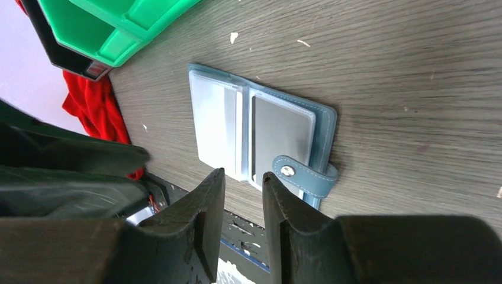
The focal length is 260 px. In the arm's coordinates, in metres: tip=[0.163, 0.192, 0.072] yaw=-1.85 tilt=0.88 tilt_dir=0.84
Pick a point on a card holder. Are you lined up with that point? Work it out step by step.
Card holder: at (266, 129)
Spot straight below the gripper: (298, 145)
Error right in the picture ≈ -0.030 m
Error up in the picture ≈ 0.001 m
Picture right, in the arm's axes = (cos(yaw), sin(yaw)) = (cos(-1.85), sin(-1.85)) = (-0.276, -0.961)
Picture up, in the arm's axes = (-sin(yaw), cos(yaw)) = (0.961, -0.276)
Move = error right × picture right + error up × picture up = -0.030 × (-0.276, -0.961) + 0.001 × (0.961, -0.276) = (0.009, 0.029) m
New position = tip + move = (0.163, 0.192) + (0.009, 0.029) = (0.172, 0.221) m
Distance to move = √(0.009² + 0.029²) = 0.030 m
Lined up (within 0.02 m)? 0.030 ≥ 0.02, so no
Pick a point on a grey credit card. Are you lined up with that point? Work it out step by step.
Grey credit card: at (283, 122)
Spot straight below the gripper: (298, 145)
Error right in the picture ≈ -0.014 m
Error up in the picture ≈ 0.013 m
Picture right, in the arm's axes = (cos(yaw), sin(yaw)) = (cos(-1.85), sin(-1.85)) = (-0.276, -0.961)
Picture up, in the arm's axes = (-sin(yaw), cos(yaw)) = (0.961, -0.276)
Move = error right × picture right + error up × picture up = -0.014 × (-0.276, -0.961) + 0.013 × (0.961, -0.276) = (0.016, 0.010) m
New position = tip + move = (0.163, 0.192) + (0.016, 0.010) = (0.179, 0.202) m
Distance to move = √(0.016² + 0.010²) = 0.019 m
Lined up (within 0.02 m)? 0.019 < 0.02, so yes
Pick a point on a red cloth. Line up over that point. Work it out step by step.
Red cloth: at (89, 103)
Spot straight below the gripper: (298, 145)
Error right in the picture ≈ -0.417 m
Error up in the picture ≈ -0.075 m, ignoring height (the point only appears above the landing spot because of the viewpoint)
Picture right, in the arm's axes = (cos(yaw), sin(yaw)) = (cos(-1.85), sin(-1.85)) = (-0.276, -0.961)
Picture up, in the arm's axes = (-sin(yaw), cos(yaw)) = (0.961, -0.276)
Move = error right × picture right + error up × picture up = -0.417 × (-0.276, -0.961) + (-0.075) × (0.961, -0.276) = (0.043, 0.421) m
New position = tip + move = (0.163, 0.192) + (0.043, 0.421) = (0.206, 0.613) m
Distance to move = √(0.043² + 0.421²) = 0.423 m
Lined up to begin with (within 0.02 m)? 0.423 ≥ 0.02, so no
